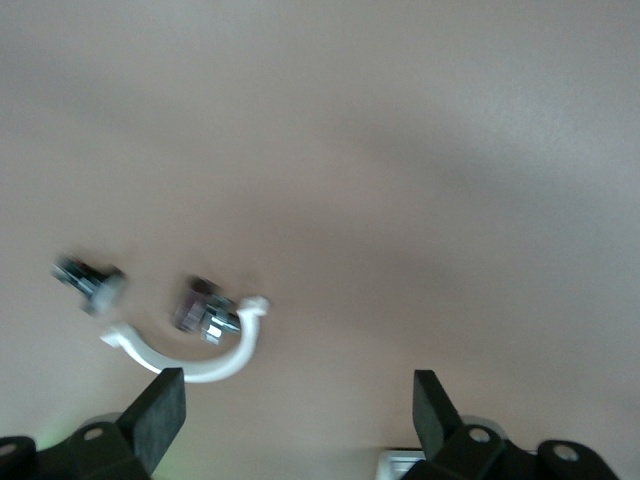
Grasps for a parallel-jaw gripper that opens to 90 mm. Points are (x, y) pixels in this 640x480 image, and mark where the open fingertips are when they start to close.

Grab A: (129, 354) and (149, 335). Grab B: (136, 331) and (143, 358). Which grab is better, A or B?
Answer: A

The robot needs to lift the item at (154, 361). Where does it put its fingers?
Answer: [[130, 359], [153, 332]]

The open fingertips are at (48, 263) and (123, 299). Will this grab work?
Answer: Yes

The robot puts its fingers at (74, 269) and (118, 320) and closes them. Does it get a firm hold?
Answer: No

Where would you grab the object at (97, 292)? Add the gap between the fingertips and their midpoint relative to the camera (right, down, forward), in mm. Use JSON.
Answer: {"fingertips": [[53, 268], [120, 295]], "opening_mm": 77, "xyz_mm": [-270, 44, 441]}

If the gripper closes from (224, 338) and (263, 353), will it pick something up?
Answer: Yes

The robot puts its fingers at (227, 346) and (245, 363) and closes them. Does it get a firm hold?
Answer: Yes

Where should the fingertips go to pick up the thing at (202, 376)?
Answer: [[230, 340], [256, 354]]

